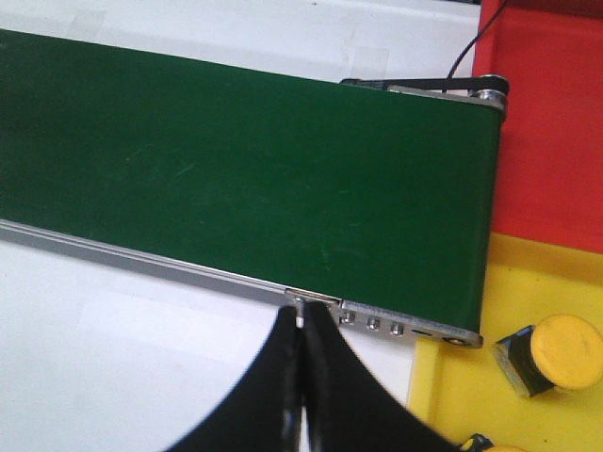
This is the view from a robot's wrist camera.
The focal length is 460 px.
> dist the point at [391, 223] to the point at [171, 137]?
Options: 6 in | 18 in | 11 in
6 in
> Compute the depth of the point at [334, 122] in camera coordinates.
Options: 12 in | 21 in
12 in
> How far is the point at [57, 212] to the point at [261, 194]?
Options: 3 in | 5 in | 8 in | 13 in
5 in
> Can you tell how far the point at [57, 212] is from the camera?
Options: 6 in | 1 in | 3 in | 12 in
12 in
